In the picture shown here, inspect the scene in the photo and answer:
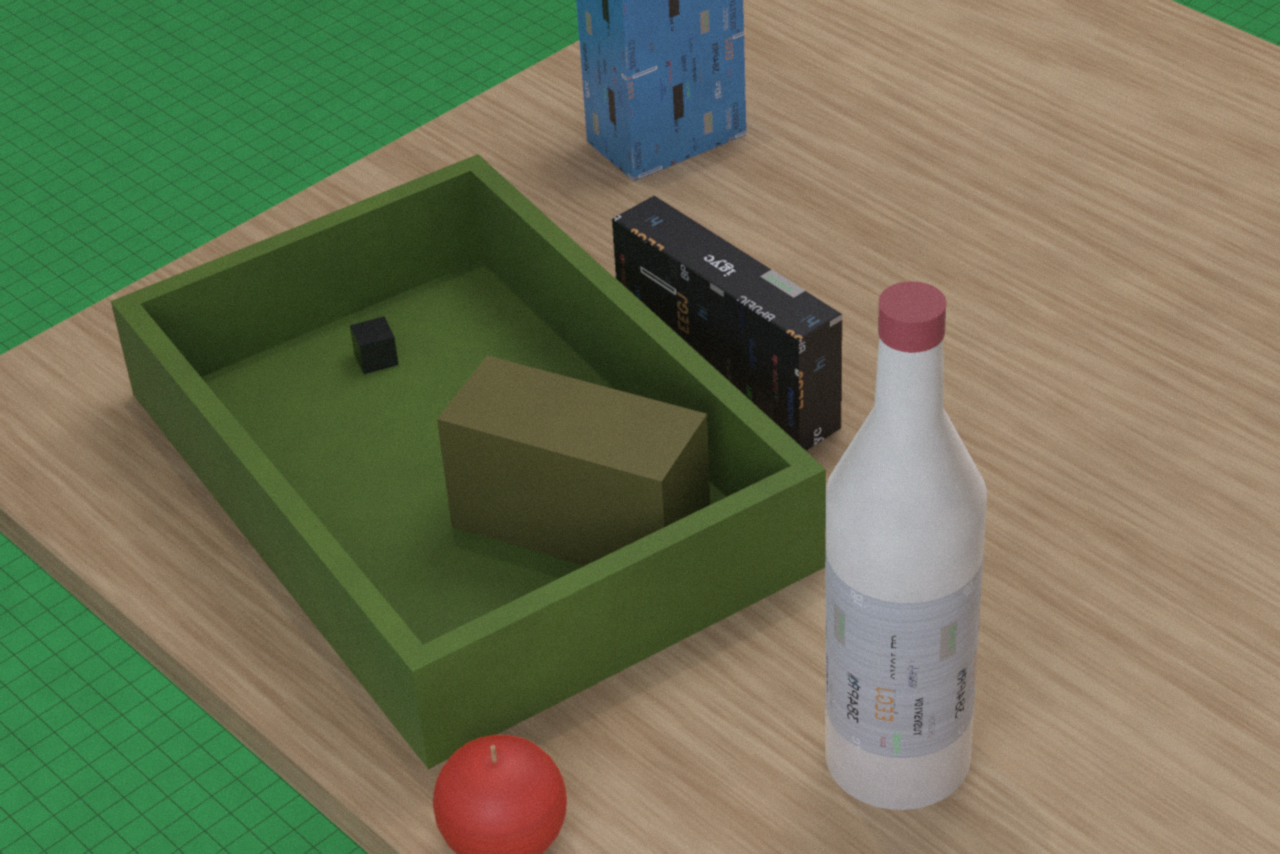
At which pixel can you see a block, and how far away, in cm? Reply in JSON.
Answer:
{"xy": [568, 462], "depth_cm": 133.7}

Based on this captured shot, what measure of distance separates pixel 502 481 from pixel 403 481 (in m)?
0.100

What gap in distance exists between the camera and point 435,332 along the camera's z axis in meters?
1.556

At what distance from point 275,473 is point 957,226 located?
51.9cm

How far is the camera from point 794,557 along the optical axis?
53.54 inches

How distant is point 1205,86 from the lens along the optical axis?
1731 millimetres

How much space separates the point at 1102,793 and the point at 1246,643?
138 millimetres

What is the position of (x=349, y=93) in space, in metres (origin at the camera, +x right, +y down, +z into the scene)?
(-0.401, -0.460, 3.345)

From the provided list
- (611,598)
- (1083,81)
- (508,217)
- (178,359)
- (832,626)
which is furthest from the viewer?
(1083,81)

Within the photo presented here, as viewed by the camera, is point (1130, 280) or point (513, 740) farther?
point (1130, 280)

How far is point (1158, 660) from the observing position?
131.5 cm

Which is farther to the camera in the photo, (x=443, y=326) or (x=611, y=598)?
(x=443, y=326)

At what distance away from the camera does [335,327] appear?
5.134 feet

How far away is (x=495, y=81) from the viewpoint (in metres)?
3.350

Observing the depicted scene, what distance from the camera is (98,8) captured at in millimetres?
3550

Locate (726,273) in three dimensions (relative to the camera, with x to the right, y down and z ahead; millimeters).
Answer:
(52, -91, 1445)

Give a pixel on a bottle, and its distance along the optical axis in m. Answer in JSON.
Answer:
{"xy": [903, 576], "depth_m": 1.135}

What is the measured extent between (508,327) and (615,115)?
0.193 metres

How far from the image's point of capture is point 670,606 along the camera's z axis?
1321mm
